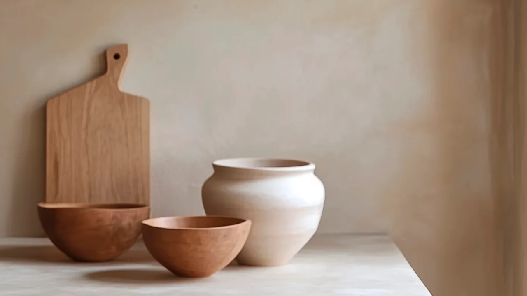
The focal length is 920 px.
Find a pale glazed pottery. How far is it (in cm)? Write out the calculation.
Location: (267, 204)
Edge pixels: (213, 166), (312, 235)
Size in pixels = √((312 - 213)² + (235 - 166)²) = 121 px
Physical size ≈ 17.5 cm
Distance = focal length · physical size / size in pixels = 920 · 17.5 / 121 = 133.1 cm
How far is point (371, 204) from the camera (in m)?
1.575
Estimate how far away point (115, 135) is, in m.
1.566
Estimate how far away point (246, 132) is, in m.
1.579
